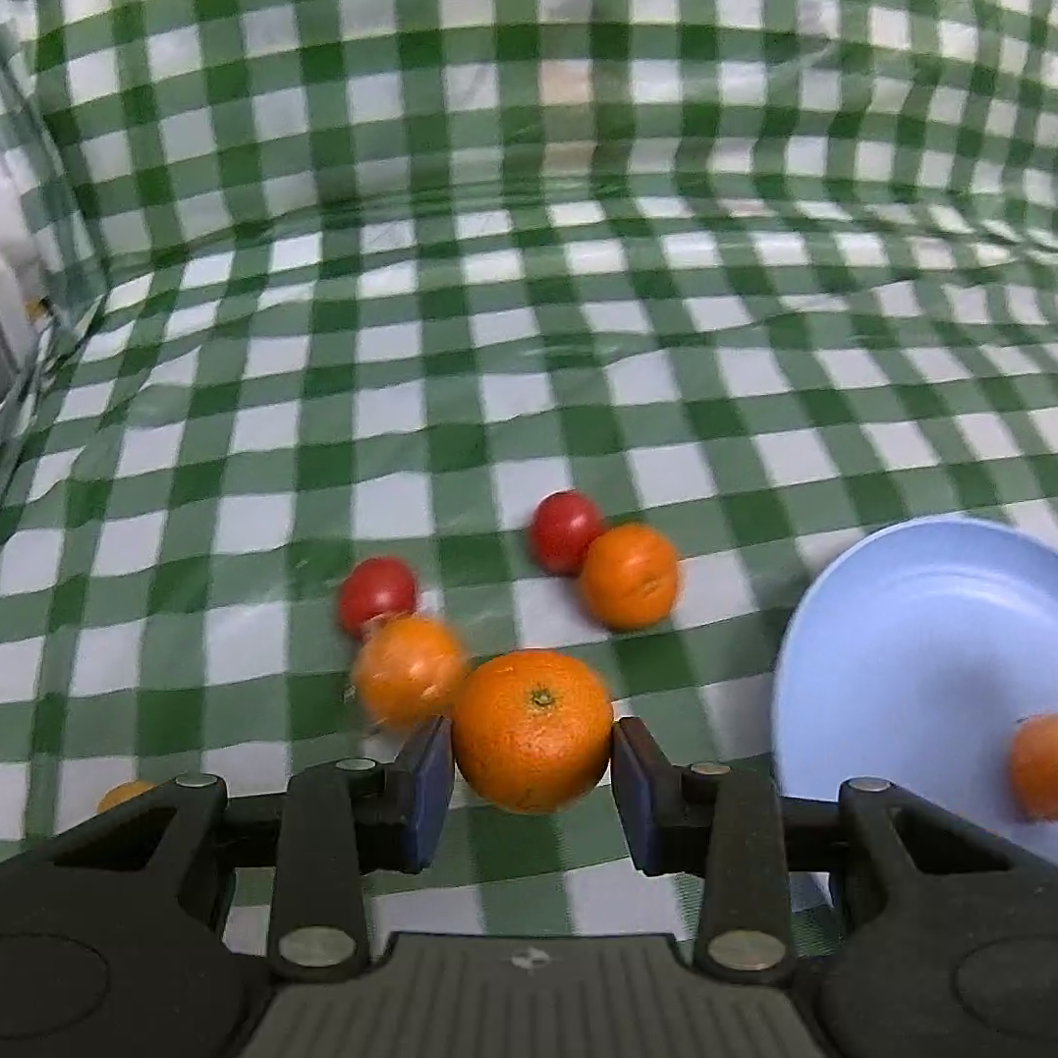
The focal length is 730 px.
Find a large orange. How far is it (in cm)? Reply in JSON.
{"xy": [531, 715], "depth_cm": 14.6}
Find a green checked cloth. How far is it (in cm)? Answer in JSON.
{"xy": [782, 232], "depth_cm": 43.4}
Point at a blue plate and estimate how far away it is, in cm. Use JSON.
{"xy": [946, 631], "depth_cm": 26.5}
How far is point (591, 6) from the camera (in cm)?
36.9
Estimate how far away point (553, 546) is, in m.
0.28
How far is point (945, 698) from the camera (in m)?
0.25
